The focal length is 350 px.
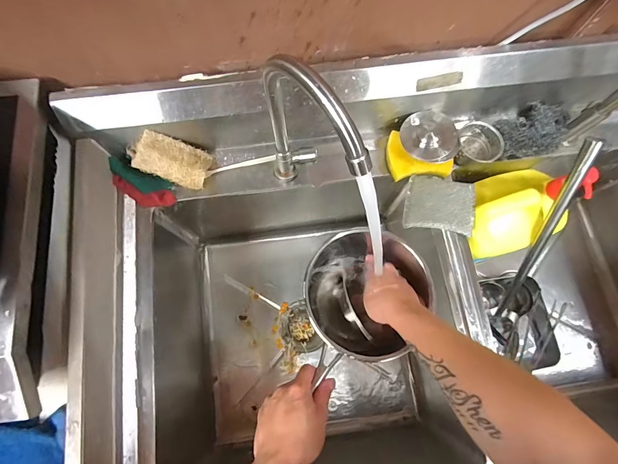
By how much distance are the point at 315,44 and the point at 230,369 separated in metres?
0.65

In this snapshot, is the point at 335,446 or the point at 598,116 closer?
the point at 598,116

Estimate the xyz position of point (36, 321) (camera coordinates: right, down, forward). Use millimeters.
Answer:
(-353, 116, 449)

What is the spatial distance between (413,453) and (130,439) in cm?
53.8

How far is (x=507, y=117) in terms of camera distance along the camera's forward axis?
0.61m

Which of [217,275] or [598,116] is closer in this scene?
[598,116]

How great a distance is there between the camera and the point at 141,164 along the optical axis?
1.655ft

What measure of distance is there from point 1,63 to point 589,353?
116.5cm

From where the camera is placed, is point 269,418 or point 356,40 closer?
point 269,418

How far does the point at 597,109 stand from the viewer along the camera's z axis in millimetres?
541

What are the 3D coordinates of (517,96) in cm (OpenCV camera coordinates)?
(35.7, -23.2, 59.4)

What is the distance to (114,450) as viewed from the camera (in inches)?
18.49

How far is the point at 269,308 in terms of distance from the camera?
78.9cm

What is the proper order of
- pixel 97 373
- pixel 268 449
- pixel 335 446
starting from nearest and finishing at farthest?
pixel 268 449 < pixel 97 373 < pixel 335 446

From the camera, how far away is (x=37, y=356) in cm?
44.7

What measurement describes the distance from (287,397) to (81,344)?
268 millimetres

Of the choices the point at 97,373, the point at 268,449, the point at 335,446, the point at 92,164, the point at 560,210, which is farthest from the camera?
the point at 335,446

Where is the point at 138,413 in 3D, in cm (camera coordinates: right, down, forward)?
(-24.0, 25.6, 48.8)

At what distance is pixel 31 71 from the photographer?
46.0 cm

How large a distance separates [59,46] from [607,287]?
1.12 meters

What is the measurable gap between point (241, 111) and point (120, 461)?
0.51m

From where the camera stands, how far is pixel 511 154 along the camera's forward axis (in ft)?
1.85

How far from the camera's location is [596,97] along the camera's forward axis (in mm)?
612
